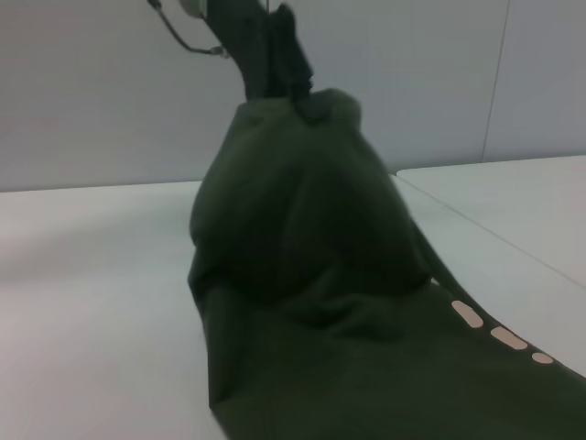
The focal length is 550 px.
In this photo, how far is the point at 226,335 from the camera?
1.428ft

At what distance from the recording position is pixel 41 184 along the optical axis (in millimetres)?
755

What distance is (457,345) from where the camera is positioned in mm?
429

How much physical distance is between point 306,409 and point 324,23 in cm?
61.7

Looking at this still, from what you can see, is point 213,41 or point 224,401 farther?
point 213,41

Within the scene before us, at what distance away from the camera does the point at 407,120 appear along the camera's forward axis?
924 millimetres

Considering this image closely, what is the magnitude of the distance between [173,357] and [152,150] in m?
0.436

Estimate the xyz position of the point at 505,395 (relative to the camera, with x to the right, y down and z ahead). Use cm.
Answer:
(14.0, 11.7, 37.7)

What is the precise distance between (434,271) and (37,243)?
419 mm

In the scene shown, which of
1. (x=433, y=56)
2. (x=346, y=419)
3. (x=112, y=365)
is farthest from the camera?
(x=433, y=56)

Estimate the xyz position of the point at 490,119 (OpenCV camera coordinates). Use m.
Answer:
(0.337, -0.178, 0.980)

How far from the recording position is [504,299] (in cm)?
52.8

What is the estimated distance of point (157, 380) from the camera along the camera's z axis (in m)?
0.401

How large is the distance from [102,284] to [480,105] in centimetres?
71.0

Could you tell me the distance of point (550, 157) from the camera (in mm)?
1045

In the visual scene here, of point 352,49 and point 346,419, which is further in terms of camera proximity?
point 352,49

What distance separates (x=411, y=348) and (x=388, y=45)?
57.8 centimetres

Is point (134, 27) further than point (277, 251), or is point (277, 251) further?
point (134, 27)

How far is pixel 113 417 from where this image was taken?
14.39 inches

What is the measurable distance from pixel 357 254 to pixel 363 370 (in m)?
0.126

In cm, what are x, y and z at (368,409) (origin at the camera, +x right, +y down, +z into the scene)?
(4.5, 12.1, 36.0)

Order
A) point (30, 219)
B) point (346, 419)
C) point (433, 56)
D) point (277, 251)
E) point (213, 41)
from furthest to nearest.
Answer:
1. point (433, 56)
2. point (213, 41)
3. point (30, 219)
4. point (277, 251)
5. point (346, 419)

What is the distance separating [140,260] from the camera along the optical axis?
1.893 ft
